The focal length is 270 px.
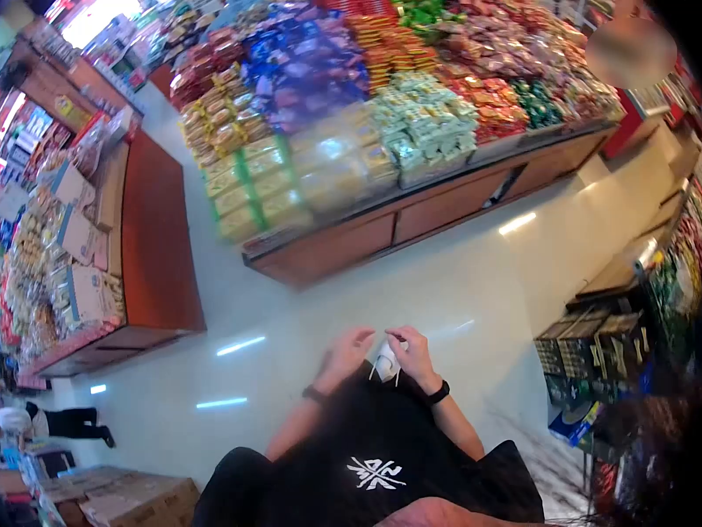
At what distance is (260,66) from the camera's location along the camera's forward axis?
1.986ft

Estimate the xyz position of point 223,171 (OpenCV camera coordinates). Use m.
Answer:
(-0.374, -0.276, 0.705)

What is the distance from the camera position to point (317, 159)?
2.385ft

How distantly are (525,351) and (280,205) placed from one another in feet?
5.057

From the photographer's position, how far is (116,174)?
1.060 metres

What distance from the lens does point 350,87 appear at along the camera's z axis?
722 mm

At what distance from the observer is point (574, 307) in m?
1.256

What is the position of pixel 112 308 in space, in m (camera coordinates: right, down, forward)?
(-1.089, 0.209, 0.865)

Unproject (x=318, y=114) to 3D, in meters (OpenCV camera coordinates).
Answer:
(-0.089, -0.444, 0.713)

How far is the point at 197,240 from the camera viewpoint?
6.084 feet

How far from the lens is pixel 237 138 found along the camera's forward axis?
71.7 centimetres

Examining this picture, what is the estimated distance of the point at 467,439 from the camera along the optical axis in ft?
1.348

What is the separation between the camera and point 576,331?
0.949 meters
